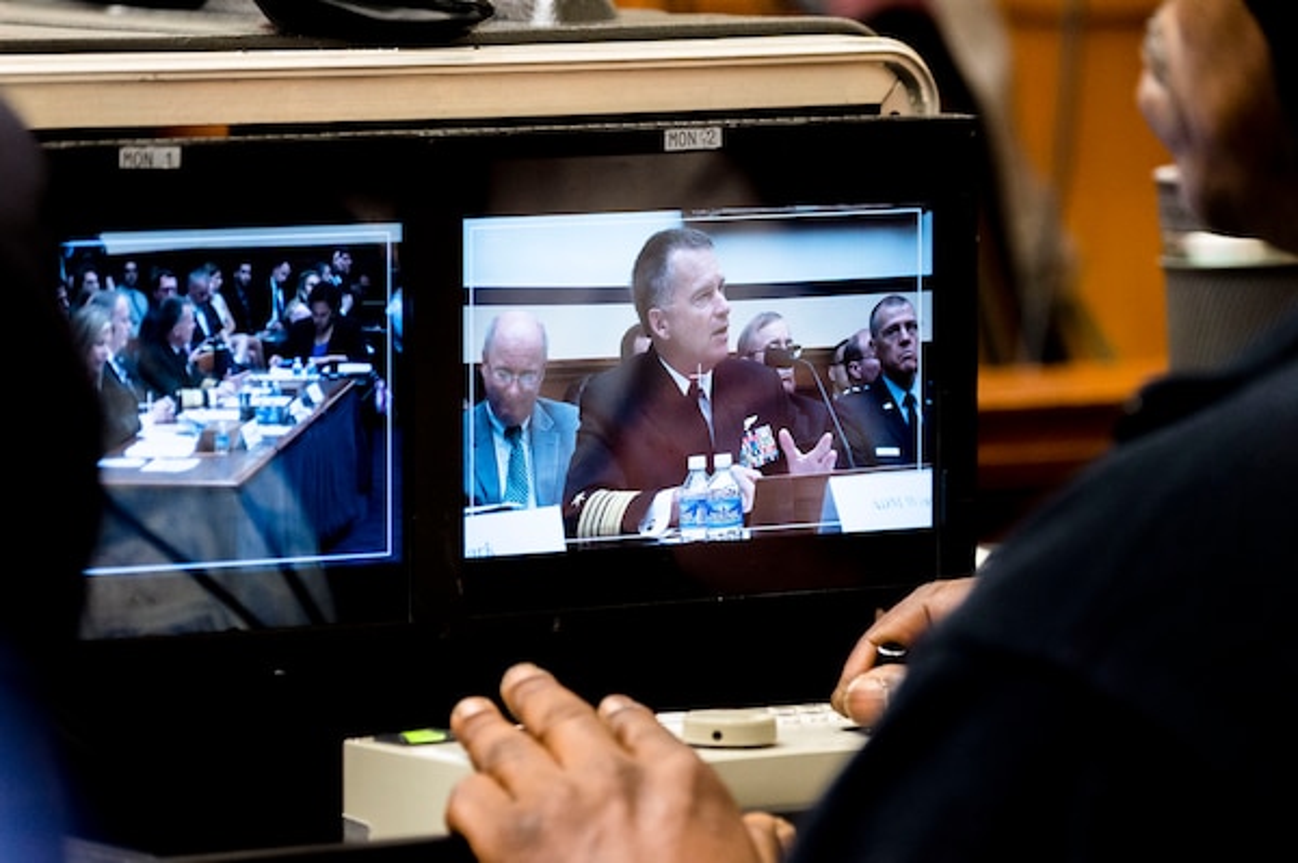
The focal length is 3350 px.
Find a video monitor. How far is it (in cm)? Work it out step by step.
Location: (773, 260)
Endpoints: (487, 662), (898, 117)
Apparent size = √((898 − 487)² + (662 − 117)²) = 683 px
Real size ≈ 23.6 cm
Distance from the camera = focal length × real size ÷ apparent size = 3350 × 23.6 ÷ 683 = 115.8 cm
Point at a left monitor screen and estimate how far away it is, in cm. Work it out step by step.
Location: (239, 418)
Endpoints: (217, 630), (256, 228)
Apparent size = √((256 − 217)² + (630 − 228)²) = 404 px
Real size ≈ 13.5 cm
Distance from the camera = focal length × real size ÷ apparent size = 3350 × 13.5 ÷ 404 = 111.9 cm
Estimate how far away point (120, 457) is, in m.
1.11
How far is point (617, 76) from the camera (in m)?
1.17
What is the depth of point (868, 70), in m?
1.19
